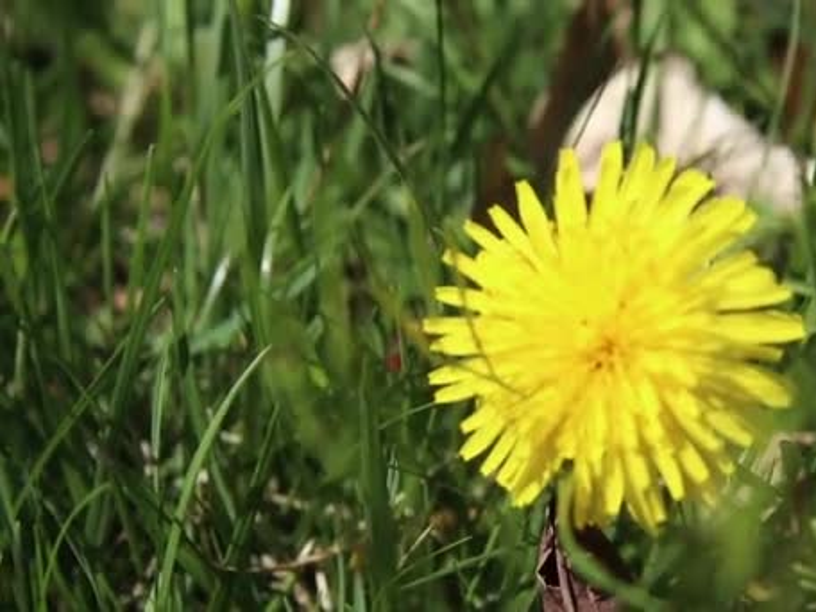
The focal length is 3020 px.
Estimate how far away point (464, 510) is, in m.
0.369
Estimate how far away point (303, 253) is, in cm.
39.2
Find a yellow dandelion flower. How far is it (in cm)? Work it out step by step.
Location: (611, 337)
Edge pixels: (514, 501), (711, 183)
Span in the image = √((711 - 514)² + (501 - 183)²) = 374 px
Actual span ≈ 3.9 cm
Distance from the camera = focal length · actual span / span in the image = 3020 · 3.9 / 374 = 31.5 cm
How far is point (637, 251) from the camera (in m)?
0.315
